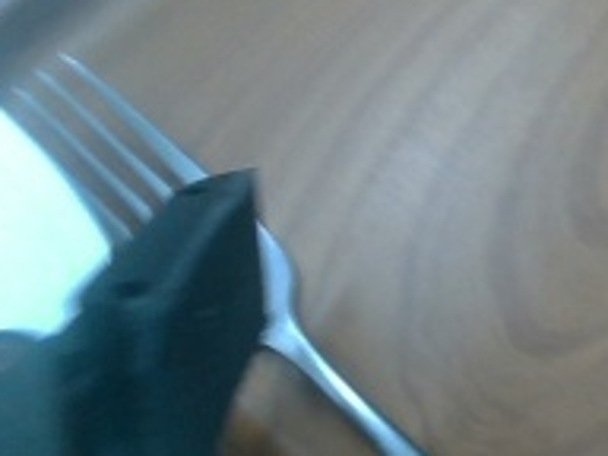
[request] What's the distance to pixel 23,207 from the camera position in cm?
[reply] 12.2 cm
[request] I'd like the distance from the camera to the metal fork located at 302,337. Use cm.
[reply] 13.6 cm
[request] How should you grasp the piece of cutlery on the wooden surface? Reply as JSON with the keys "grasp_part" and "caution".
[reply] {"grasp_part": "handle", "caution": "avoid pressing on the tines, and grip firmly because smooth metal can slip"}
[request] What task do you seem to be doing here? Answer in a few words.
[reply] Probably picking up a fork
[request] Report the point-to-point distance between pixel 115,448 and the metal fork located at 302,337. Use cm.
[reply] 5.9 cm
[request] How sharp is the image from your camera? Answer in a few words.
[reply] Blurry and low resolution
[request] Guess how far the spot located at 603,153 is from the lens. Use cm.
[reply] 14.2 cm
